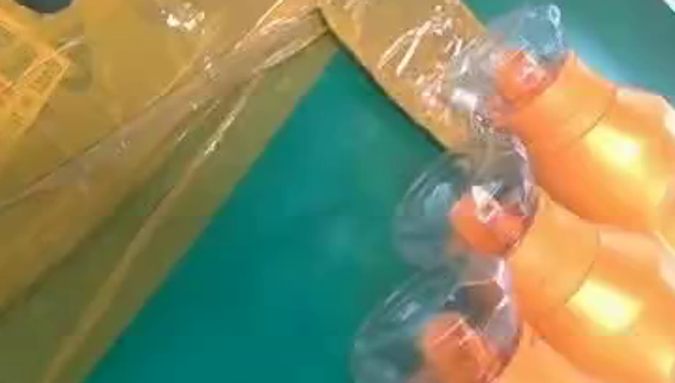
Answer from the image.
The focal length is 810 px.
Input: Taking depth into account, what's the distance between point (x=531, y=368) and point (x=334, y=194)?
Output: Approx. 10.7 centimetres
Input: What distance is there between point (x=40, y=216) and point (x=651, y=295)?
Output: Approx. 21.6 centimetres
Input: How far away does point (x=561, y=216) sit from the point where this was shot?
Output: Approx. 32.0 centimetres
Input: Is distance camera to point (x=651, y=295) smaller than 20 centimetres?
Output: No
